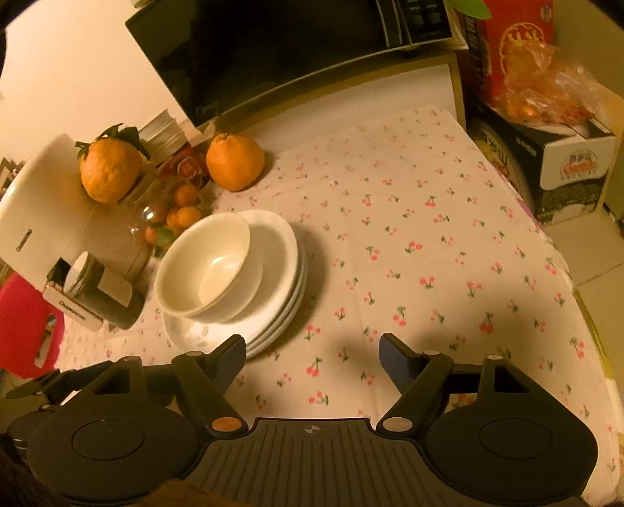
Need depth of the spot at pixel (540,186) from the camera.
Answer:
43 cm, roughly.
Need the farther of the spot at pixel (324,215) and the spot at pixel (531,413) from the camera.
Answer:
The spot at pixel (324,215) is further away.
Let me know the depth of the spot at pixel (150,196).
Answer:
Approximately 37 cm.
Which of the spot at pixel (429,360) and the spot at pixel (98,204) is the camera farther from?
Answer:
The spot at pixel (98,204), by depth.
I need to know: is the spot at pixel (536,155) over 20 cm from the camera?
Answer:
Yes
Please estimate how far the spot at pixel (429,360) lies from the spot at pixel (531,413).
Answer:
Close to 5 cm.
